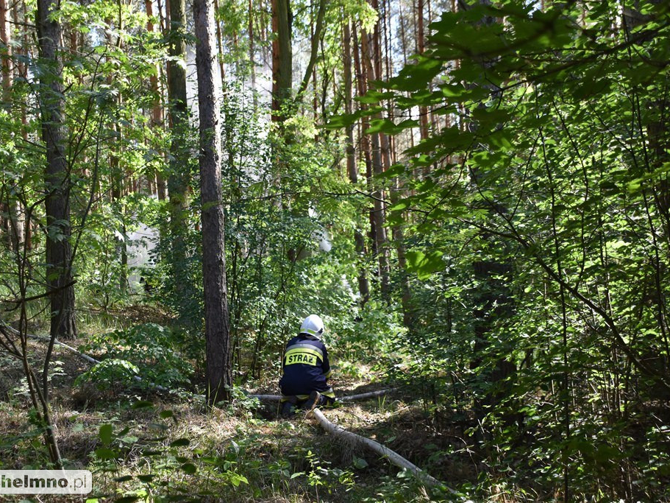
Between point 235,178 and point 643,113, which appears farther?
point 235,178

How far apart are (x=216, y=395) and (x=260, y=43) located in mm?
7421

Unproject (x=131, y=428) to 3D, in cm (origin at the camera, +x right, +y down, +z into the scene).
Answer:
(-201, 174, 519)

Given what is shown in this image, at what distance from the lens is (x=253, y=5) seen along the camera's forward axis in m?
23.6

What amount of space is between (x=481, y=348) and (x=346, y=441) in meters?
1.72

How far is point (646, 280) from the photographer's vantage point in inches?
113

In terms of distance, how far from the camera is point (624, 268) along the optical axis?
3093mm

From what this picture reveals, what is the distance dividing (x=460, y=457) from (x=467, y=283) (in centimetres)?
181

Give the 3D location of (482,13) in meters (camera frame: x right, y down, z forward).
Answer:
(0.39, -0.62, 1.41)

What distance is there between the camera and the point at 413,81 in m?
1.41

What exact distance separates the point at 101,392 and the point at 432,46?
637 centimetres

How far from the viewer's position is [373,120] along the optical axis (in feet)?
5.65

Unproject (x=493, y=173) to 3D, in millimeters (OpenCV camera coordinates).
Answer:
(728, -357, 2463)

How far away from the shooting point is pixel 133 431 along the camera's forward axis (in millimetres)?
5146

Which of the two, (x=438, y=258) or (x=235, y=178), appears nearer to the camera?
(x=438, y=258)

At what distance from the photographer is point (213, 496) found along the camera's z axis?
3.71 meters

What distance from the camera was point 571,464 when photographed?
3409 millimetres

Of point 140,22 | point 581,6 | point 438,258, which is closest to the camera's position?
point 438,258

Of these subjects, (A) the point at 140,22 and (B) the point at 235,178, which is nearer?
(B) the point at 235,178

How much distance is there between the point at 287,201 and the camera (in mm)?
9247

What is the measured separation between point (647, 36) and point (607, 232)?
218 centimetres

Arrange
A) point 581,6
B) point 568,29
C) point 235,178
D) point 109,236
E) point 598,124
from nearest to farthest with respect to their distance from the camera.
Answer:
1. point 568,29
2. point 581,6
3. point 598,124
4. point 235,178
5. point 109,236

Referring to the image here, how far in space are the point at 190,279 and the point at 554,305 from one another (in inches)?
232
